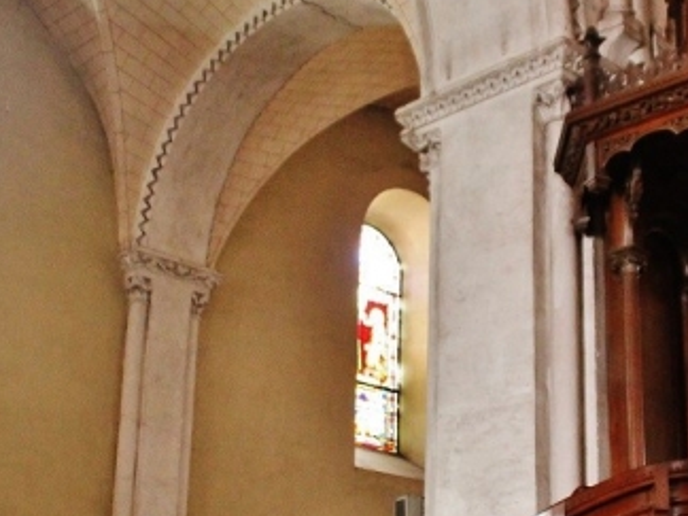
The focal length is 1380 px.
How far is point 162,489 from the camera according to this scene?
10221 mm

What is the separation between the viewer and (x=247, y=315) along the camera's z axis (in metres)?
11.5

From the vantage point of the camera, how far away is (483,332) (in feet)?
19.7

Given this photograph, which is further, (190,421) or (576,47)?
(190,421)

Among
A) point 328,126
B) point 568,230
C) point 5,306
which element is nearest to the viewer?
point 568,230

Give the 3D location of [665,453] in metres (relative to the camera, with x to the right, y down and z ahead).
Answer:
(1.37, 0.83, 5.75)

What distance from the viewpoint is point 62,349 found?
399 inches

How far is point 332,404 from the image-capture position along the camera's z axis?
11914 mm

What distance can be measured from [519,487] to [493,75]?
1.95 m

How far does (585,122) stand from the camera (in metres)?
5.46

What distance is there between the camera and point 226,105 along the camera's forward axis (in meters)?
10.7

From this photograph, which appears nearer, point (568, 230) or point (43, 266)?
point (568, 230)

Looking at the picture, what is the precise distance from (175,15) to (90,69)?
772 mm

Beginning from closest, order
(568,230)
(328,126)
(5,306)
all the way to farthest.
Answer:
(568,230) → (5,306) → (328,126)

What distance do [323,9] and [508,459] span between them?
16.5 feet

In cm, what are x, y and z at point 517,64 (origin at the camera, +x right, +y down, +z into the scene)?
(79, -88, 628)

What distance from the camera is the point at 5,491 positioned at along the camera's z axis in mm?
9510

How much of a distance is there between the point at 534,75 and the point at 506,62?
174 mm

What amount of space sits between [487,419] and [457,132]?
4.72 ft

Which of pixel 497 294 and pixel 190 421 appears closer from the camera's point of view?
pixel 497 294

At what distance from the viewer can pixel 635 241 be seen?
222 inches

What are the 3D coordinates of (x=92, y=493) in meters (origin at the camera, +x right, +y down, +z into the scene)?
(-1.79, 1.69, 10.02)

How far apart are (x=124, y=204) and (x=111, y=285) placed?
0.63m
